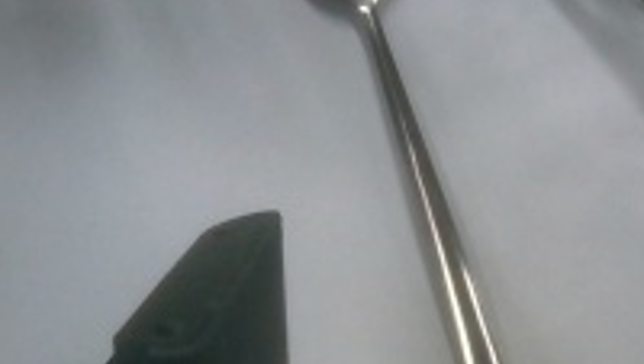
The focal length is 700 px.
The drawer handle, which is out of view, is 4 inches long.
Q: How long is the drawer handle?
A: The drawer handle is 4 inches long.
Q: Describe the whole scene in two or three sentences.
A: A shiny metal utensil, which looks like a spoon, lies on a plain pale grey surface with its head cut off by the top edge. A dark, angular gripper finger pokes up from the bottom left. The picture is slightly blurry and softly lit.
Q: How far from the camera would you say the polished silver spoon at pixel (416,165) is in inches?
A: 8 in.
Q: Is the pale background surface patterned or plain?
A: It is plain, with no printed pattern, just soft changes in shade.
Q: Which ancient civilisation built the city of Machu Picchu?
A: Machu Picchu was built by the Inca.
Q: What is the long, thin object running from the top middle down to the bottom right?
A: A metal utensil, probably a spoon
Q: How far away does the point at (597,133) sit from the point where this was shot in inches?
A: 8 in.
